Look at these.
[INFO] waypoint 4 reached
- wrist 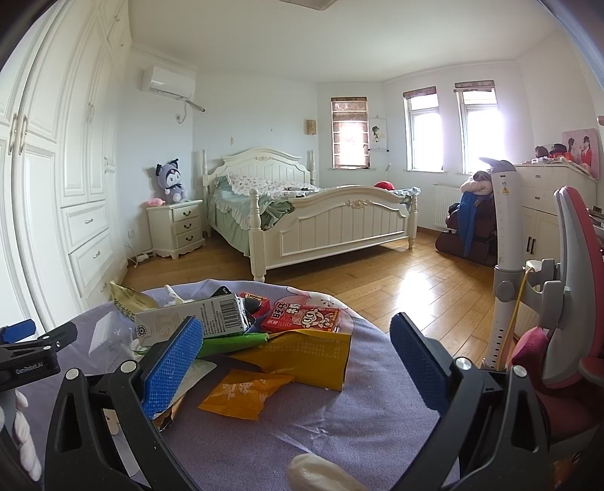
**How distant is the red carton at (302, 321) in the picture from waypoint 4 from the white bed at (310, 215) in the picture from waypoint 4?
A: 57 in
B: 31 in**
A

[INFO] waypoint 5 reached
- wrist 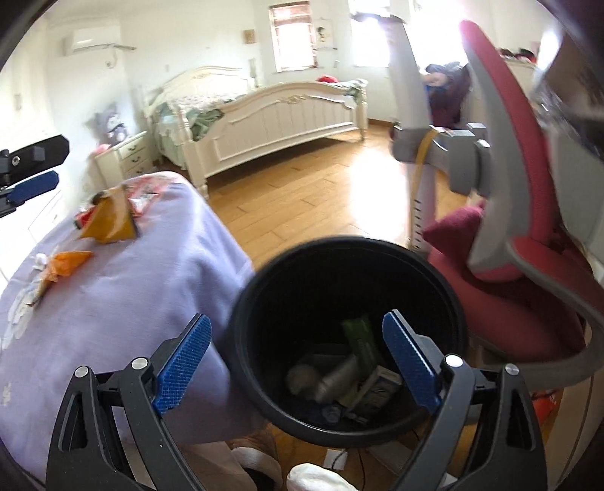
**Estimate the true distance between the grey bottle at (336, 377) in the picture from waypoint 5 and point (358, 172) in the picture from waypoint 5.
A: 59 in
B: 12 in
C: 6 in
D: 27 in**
A

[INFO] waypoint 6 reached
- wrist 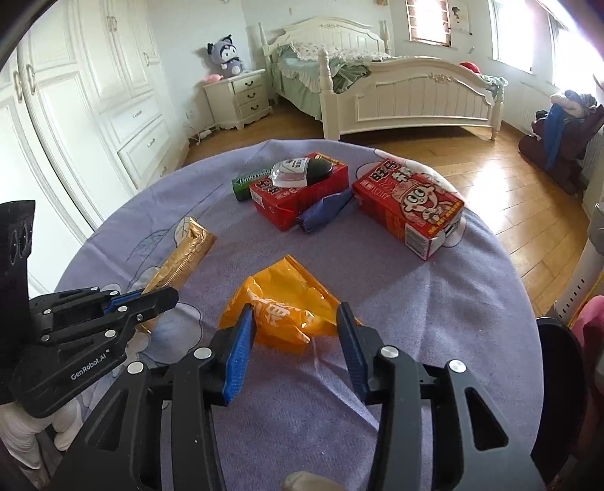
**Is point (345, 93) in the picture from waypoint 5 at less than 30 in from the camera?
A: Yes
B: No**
B

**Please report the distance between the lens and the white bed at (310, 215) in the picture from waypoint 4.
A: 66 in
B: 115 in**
A

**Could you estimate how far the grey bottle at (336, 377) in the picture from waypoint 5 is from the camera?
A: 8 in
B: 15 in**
B

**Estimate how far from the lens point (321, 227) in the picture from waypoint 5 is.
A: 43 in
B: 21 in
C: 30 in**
A

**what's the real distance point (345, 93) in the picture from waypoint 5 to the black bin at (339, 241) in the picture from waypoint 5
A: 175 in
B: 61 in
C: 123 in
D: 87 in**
D

